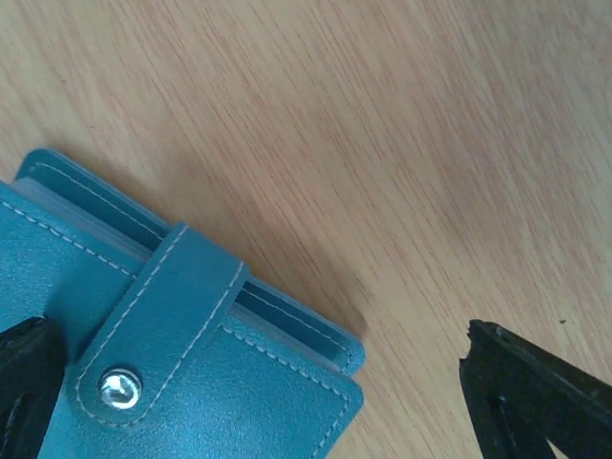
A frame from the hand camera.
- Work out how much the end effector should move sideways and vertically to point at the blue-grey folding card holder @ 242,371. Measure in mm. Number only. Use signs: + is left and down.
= +5, +9
